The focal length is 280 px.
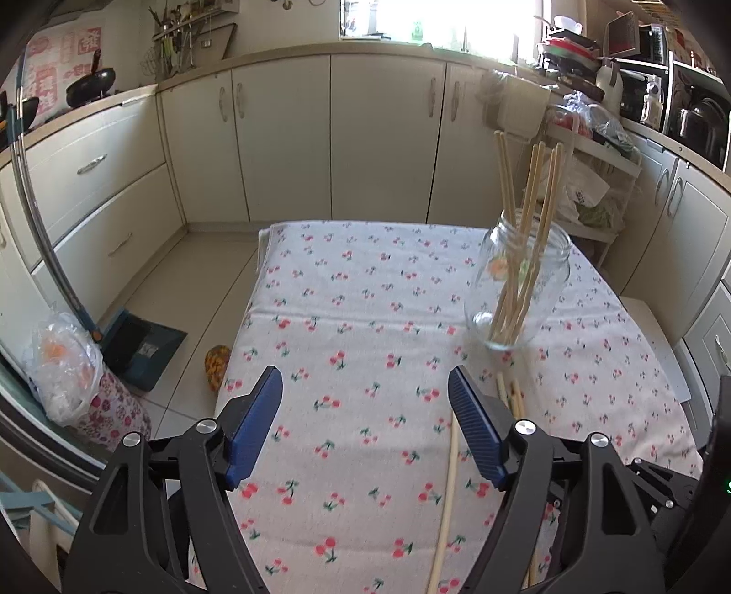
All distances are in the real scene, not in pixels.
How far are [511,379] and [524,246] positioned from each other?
121 millimetres

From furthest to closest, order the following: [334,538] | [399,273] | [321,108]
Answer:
[321,108] > [399,273] > [334,538]

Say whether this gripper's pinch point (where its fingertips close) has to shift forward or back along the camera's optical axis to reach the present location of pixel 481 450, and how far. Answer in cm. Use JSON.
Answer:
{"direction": "back", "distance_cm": 5.5}

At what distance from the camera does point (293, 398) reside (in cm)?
20.4

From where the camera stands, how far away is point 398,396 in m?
0.212

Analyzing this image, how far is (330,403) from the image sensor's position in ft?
0.668

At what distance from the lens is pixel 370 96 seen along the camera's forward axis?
75.3cm

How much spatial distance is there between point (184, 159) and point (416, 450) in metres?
1.298

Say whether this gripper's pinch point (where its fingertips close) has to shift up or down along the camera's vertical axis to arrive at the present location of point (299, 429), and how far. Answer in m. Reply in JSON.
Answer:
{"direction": "down", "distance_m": 0.061}

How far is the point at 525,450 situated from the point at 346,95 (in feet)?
3.275

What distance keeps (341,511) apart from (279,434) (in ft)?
0.233

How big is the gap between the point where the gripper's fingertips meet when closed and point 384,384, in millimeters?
97

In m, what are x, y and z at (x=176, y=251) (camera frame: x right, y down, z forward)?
(-0.871, -0.216, 1.092)

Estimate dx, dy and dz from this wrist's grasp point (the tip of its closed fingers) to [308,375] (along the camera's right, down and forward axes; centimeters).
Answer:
(-4.5, 2.9, 9.1)

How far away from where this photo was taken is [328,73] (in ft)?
2.301

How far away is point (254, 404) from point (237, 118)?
1.094 m

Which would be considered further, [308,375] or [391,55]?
[391,55]

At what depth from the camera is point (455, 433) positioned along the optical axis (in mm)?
186

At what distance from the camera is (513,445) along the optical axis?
0.067 metres

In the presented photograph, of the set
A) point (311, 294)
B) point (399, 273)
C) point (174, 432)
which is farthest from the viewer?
point (174, 432)

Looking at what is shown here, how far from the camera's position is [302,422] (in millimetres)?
189

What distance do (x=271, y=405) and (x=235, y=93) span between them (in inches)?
43.13

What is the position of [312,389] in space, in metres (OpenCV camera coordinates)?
(-0.040, 0.073, 0.212)

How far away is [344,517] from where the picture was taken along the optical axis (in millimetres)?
139

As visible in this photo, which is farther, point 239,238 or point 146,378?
point 239,238

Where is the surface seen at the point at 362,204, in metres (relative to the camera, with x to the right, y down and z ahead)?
(-0.004, -0.359, 1.042)
